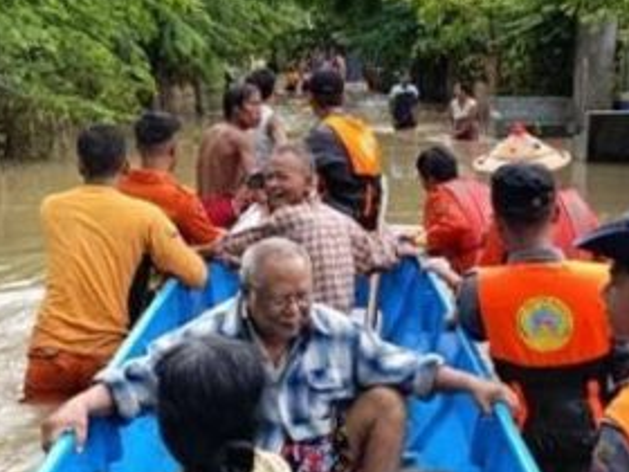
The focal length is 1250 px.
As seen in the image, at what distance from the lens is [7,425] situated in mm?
6332

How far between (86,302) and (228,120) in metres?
2.76

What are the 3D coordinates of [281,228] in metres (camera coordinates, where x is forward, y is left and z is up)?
(4.94, 0.12, 0.03)

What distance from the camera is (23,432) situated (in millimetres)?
6224

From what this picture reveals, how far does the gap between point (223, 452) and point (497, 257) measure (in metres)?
2.98

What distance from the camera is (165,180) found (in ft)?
19.6

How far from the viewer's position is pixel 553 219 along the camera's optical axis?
14.4 ft

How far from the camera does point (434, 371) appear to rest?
3833mm

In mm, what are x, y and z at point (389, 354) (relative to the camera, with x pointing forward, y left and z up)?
(3823, -231, -362)

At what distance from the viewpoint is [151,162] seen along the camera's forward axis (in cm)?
598

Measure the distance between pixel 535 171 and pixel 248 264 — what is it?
1.15 m

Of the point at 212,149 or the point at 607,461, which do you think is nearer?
the point at 607,461

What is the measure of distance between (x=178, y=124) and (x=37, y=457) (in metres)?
1.70

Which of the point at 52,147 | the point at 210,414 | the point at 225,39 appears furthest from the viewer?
the point at 225,39

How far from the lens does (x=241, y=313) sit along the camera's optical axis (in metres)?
3.77

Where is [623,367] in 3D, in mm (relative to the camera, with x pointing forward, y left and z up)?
(4405, -1107, -469)

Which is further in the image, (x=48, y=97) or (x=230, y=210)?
(x=48, y=97)

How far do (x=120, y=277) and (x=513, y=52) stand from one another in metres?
20.3

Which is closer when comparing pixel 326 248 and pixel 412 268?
pixel 326 248

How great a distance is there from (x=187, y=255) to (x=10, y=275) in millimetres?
5371

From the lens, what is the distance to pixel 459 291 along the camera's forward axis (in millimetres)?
4482

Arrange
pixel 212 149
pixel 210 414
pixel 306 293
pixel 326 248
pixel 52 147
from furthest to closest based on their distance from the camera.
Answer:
pixel 52 147 → pixel 212 149 → pixel 326 248 → pixel 306 293 → pixel 210 414

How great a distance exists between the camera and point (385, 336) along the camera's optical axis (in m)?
6.29
